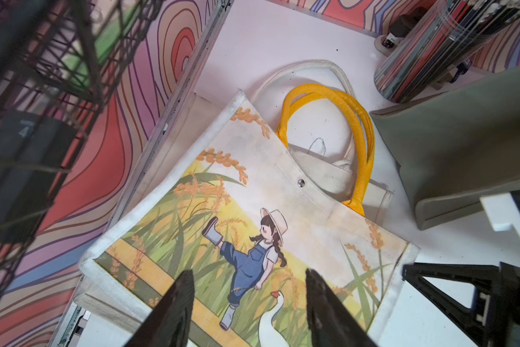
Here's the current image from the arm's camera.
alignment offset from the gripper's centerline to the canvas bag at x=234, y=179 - left 18 millimeters, down 67 millimeters
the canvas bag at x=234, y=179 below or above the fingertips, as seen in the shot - above
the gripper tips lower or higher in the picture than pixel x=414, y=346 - higher
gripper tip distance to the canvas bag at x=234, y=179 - 207 millimeters
